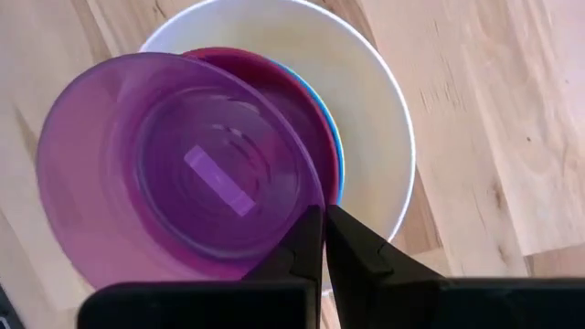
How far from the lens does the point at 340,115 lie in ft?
0.619

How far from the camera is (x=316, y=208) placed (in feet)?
0.333

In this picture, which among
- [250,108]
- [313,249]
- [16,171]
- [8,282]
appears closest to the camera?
[313,249]

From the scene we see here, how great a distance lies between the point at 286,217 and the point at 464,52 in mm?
140

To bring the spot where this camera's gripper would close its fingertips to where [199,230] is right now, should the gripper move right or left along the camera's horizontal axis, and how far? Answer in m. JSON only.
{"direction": "left", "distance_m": 0.054}

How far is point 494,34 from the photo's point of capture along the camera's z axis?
164 mm

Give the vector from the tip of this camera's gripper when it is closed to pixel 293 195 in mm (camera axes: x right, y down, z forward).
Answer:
(-11, -6, 16)

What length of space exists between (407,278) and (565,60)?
18.0 cm

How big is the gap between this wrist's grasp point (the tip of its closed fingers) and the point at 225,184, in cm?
4.6

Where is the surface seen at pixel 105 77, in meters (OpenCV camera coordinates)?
(-0.073, -0.034, 0.113)

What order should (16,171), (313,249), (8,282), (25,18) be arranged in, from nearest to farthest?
(313,249), (25,18), (16,171), (8,282)

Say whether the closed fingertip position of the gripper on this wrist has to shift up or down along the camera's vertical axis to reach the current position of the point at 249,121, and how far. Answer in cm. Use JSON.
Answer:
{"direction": "up", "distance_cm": 3.7}

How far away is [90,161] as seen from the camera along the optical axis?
124 mm

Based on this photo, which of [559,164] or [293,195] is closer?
[293,195]

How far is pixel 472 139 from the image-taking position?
177mm

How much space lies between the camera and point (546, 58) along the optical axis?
16.1 centimetres

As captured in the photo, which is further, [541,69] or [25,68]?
[25,68]

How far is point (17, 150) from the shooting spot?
0.834 ft

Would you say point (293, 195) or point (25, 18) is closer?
point (293, 195)

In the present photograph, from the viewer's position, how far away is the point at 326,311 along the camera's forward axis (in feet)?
0.733

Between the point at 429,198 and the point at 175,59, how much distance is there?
0.540 feet

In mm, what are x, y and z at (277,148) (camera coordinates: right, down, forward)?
(-7, -7, 122)

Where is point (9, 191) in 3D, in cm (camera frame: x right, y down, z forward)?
(-25.9, 2.3, 26.6)

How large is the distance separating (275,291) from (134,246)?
4.77 inches

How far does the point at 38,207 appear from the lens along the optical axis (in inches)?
10.33

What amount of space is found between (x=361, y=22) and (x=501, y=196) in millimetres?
136

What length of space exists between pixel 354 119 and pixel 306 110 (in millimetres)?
63
